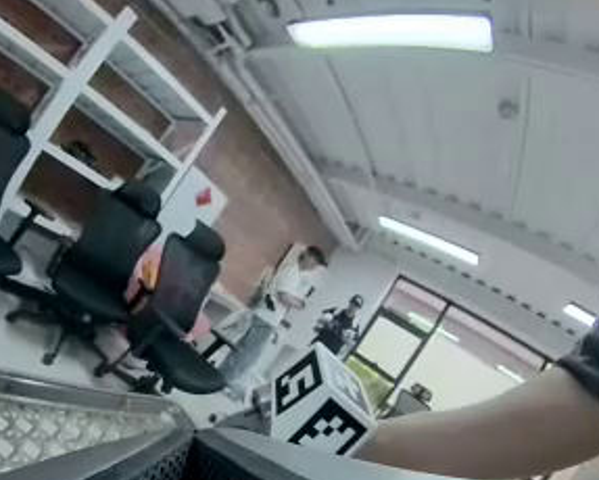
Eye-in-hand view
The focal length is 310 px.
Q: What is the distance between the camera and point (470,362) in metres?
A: About 4.53 m.
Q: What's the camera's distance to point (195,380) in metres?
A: About 1.36 m.
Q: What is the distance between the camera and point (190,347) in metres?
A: About 1.73 m.
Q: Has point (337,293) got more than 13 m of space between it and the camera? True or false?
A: False.
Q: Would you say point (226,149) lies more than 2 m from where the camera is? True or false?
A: True.
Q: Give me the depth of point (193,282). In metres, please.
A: About 1.80 m.
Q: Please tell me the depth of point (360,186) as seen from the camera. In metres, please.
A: About 3.98 m.
